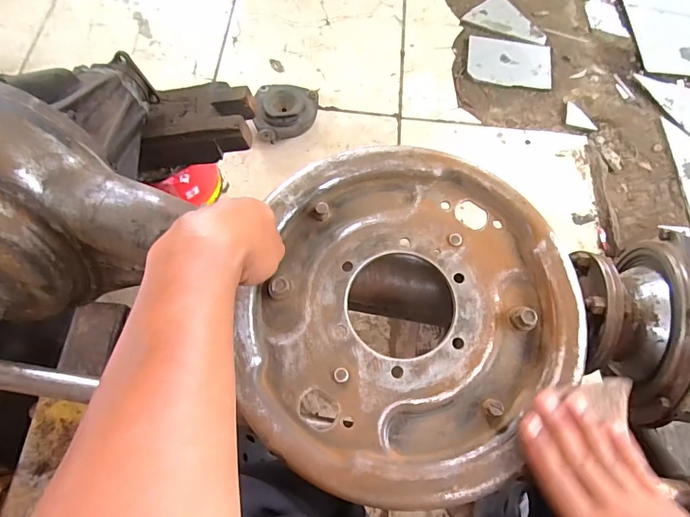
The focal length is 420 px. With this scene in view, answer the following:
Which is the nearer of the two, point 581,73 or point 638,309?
point 638,309

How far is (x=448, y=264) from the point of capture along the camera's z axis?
376 mm

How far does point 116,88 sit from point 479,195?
0.46m

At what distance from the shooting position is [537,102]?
91.8 centimetres

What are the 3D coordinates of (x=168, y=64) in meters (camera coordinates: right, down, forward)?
(-0.376, -0.414, 0.899)

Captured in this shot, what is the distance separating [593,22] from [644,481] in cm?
110.5

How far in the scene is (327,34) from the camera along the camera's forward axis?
0.96 m

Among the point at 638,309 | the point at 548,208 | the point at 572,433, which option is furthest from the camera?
the point at 548,208

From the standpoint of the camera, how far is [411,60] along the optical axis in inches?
37.21

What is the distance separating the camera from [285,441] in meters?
0.32

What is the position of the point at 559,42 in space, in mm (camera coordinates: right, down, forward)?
(506, -510, 993)

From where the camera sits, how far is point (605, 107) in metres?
0.93

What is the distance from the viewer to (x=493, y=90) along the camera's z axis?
0.92 meters

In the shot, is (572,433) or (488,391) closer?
(572,433)

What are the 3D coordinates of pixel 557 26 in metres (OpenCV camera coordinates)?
(0.515, -0.562, 1.021)

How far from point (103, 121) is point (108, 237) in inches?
7.62

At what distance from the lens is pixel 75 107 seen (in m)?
0.46

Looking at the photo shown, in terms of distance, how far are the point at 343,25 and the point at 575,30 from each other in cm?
56.3

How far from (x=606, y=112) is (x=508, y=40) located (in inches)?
10.81

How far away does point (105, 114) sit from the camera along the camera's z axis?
502 mm

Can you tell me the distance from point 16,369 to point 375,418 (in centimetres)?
28.8

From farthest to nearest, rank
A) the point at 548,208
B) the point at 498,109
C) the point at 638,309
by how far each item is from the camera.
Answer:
the point at 498,109 > the point at 548,208 > the point at 638,309

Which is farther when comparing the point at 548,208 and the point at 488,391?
the point at 548,208
